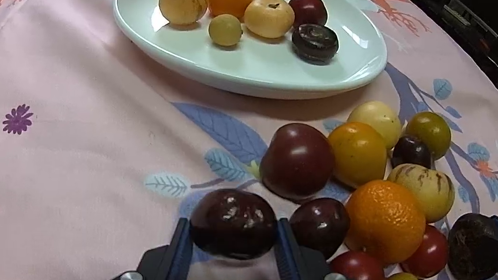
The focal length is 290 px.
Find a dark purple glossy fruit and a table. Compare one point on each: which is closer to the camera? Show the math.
Dark purple glossy fruit: at (232, 230), depth ~ 10.2 cm
Table: at (44, 145), depth ~ 15.0 cm
Compare the depths: 10.2 < 15.0
Answer: dark purple glossy fruit
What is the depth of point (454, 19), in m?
0.807
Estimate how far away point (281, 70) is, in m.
0.220
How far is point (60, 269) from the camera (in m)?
0.111
